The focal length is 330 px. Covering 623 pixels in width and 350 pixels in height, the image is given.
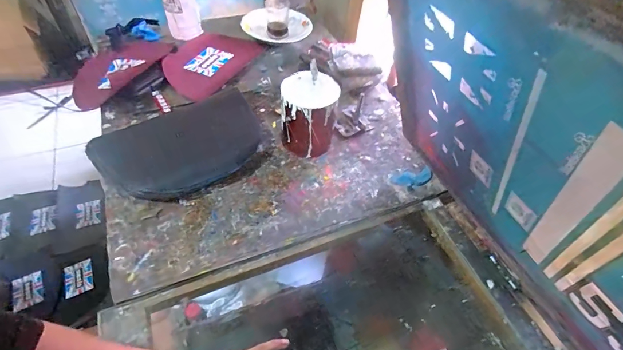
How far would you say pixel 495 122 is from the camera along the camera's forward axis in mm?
343

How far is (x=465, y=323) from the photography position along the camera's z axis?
1.658ft

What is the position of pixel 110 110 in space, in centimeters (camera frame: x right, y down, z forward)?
(-45.4, -14.7, 75.1)

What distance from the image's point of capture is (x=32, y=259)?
3.996 ft

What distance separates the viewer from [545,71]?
245 millimetres

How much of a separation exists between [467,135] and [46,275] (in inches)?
57.12

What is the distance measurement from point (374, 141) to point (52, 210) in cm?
136.5

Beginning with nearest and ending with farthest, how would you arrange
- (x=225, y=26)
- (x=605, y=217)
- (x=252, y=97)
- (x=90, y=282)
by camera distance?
(x=605, y=217), (x=252, y=97), (x=225, y=26), (x=90, y=282)

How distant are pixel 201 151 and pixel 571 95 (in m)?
0.599

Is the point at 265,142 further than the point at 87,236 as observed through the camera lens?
No

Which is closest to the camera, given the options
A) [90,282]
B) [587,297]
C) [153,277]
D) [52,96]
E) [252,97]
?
[587,297]

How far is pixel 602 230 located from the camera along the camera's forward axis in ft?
0.912

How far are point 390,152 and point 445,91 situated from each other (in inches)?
12.83

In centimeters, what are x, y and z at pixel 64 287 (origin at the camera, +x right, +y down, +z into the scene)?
(-84.7, 38.9, 114.0)

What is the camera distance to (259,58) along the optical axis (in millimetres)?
910

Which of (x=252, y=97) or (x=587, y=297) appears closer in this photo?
(x=587, y=297)

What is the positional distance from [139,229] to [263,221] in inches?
8.28

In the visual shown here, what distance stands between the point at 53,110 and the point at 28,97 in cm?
20.9

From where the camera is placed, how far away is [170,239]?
559mm

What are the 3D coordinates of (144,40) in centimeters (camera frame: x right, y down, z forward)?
(-48.7, -39.3, 96.8)

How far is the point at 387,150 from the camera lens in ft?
2.416

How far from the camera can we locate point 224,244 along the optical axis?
560 millimetres

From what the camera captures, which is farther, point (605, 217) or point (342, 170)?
point (342, 170)
